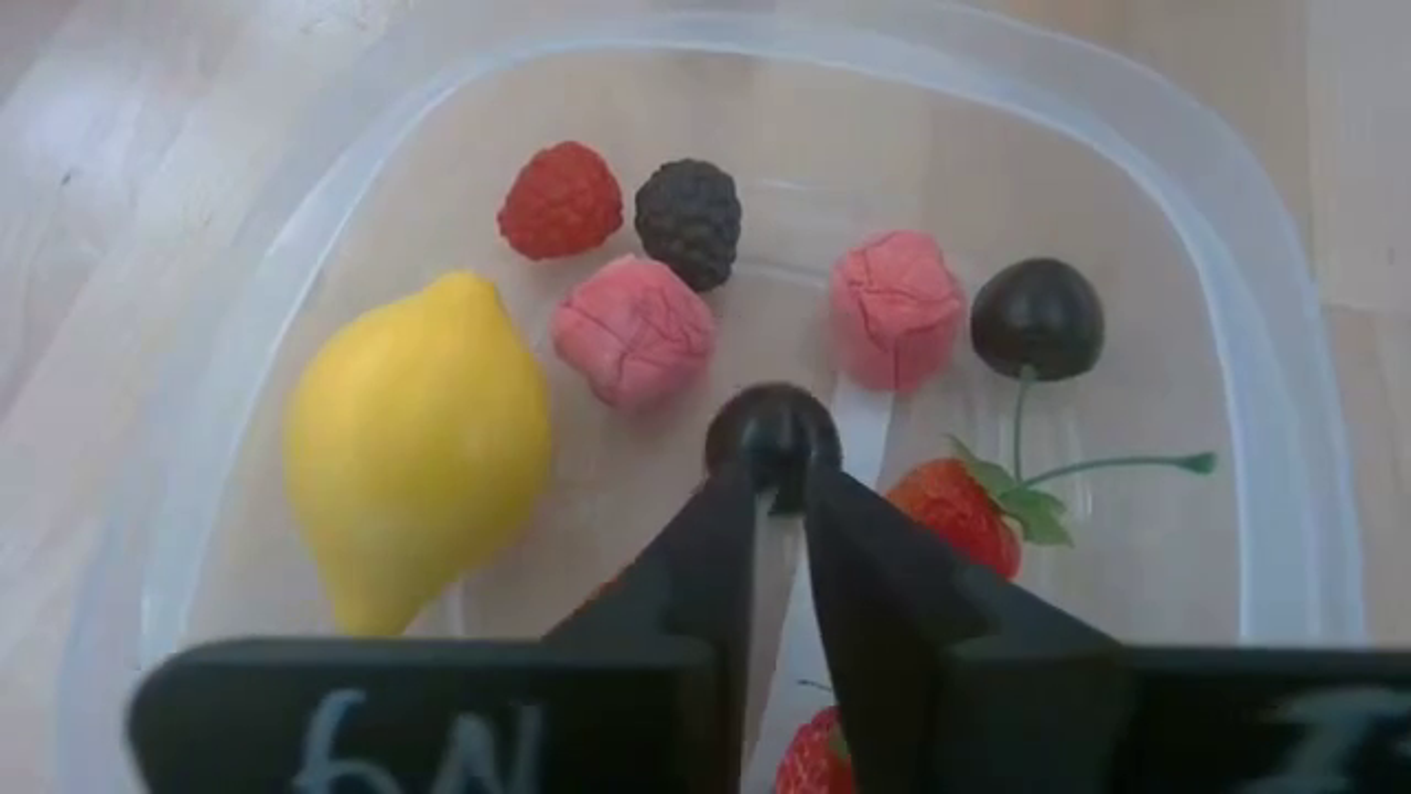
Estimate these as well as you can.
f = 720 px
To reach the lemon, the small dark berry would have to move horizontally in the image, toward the left.
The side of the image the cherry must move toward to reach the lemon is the left.
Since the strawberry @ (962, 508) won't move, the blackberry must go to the right in the image to meet it.
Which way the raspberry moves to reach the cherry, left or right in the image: right.
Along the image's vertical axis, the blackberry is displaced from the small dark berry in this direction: up.
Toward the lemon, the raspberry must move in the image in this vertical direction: down.
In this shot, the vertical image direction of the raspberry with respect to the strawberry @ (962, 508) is up.
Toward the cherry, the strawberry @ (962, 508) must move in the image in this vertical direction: up.
